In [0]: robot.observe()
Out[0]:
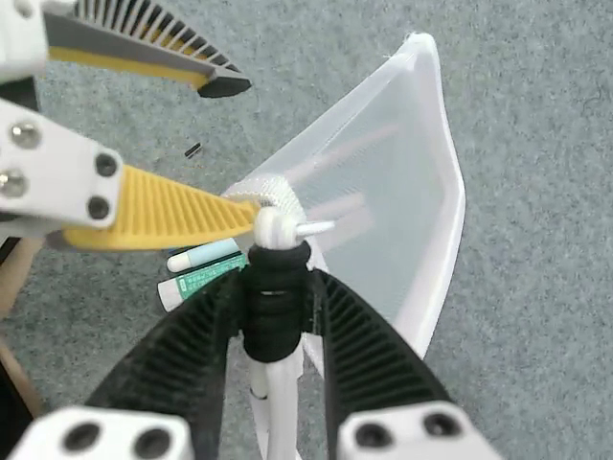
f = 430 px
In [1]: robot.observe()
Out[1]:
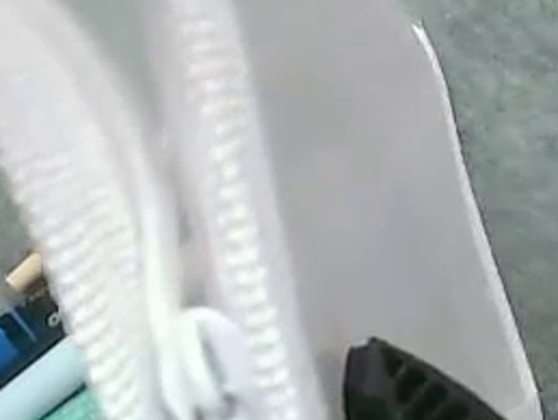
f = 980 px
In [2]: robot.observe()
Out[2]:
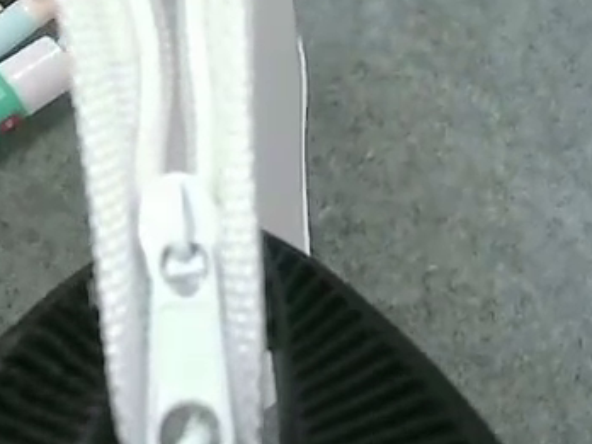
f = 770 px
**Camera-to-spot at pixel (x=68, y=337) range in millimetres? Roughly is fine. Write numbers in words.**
One hundred four millimetres.

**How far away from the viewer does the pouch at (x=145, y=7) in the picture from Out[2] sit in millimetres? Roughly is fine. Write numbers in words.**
One hundred millimetres.

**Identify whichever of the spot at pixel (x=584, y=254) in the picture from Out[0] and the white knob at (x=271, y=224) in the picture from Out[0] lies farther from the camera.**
The spot at pixel (x=584, y=254) in the picture from Out[0].

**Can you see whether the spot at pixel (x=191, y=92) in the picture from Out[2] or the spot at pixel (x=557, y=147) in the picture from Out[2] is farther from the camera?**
The spot at pixel (x=557, y=147) in the picture from Out[2].

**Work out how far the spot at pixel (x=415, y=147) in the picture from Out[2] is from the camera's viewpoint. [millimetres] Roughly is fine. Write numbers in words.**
Three hundred nine millimetres.

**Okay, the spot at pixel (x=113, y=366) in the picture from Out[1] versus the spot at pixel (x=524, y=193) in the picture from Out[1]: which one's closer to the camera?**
The spot at pixel (x=113, y=366) in the picture from Out[1].

